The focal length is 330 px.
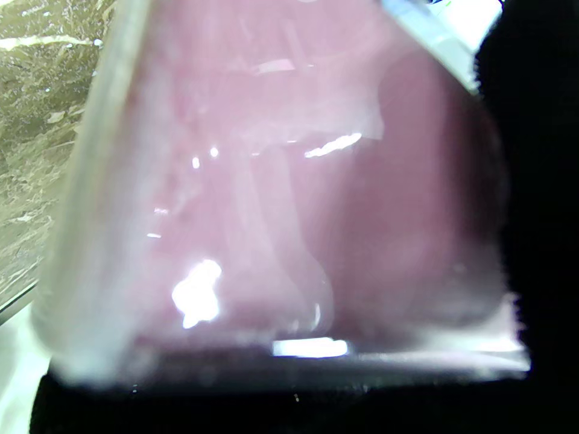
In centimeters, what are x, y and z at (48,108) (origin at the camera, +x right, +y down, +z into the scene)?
(-17.2, -7.8, 21.8)

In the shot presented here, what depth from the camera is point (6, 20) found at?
0.151m

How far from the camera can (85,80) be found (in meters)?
0.228

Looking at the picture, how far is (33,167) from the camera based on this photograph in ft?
0.827

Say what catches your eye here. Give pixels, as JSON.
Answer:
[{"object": "bottle", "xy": [274, 210]}]

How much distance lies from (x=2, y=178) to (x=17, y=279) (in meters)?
0.234

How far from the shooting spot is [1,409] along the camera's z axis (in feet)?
1.424

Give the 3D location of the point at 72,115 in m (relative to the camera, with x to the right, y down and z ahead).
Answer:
(-0.172, -0.081, 0.245)

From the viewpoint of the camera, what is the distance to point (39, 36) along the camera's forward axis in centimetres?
17.2

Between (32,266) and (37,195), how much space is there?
0.569ft

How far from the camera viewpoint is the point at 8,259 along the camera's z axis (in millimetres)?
333

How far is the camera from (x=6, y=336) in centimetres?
46.8

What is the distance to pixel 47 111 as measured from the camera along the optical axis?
0.221m

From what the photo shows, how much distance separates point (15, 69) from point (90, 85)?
0.060 m
